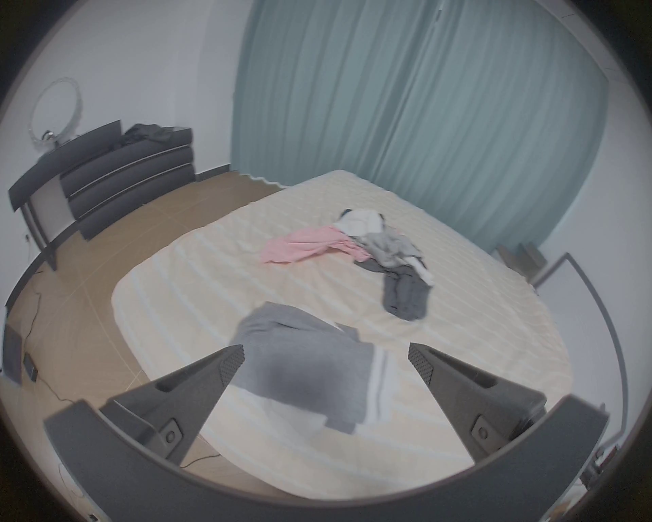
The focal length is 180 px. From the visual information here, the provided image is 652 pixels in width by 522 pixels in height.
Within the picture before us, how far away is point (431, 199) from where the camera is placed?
1286mm

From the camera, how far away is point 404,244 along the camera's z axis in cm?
51.5

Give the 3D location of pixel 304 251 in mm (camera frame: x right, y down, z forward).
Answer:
(-58, -26, 516)

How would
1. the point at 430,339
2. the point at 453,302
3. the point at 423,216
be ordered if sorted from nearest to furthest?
the point at 430,339 → the point at 453,302 → the point at 423,216

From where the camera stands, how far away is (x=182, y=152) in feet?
3.958

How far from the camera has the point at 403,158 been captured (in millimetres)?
1193

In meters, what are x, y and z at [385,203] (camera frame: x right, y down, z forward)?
(0.388, -0.360, 1.048)

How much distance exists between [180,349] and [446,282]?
88.9 cm

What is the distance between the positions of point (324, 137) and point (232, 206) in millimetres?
995

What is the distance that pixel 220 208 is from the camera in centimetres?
135.0

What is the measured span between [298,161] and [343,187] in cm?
78.8

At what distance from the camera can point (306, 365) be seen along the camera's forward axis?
272 mm

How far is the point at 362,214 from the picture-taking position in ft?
1.905

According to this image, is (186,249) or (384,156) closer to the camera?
(186,249)

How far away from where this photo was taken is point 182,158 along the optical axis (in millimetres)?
1238

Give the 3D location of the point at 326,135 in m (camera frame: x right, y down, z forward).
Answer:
(0.021, -1.064, 1.303)

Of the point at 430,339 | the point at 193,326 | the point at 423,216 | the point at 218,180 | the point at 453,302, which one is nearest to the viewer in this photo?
the point at 193,326

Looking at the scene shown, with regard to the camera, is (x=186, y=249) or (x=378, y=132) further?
(x=378, y=132)

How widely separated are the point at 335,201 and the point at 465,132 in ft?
3.803

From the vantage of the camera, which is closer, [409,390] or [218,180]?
[409,390]

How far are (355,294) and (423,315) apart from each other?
23.4cm

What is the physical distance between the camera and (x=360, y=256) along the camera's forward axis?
0.576m

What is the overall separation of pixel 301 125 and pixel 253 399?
5.875ft
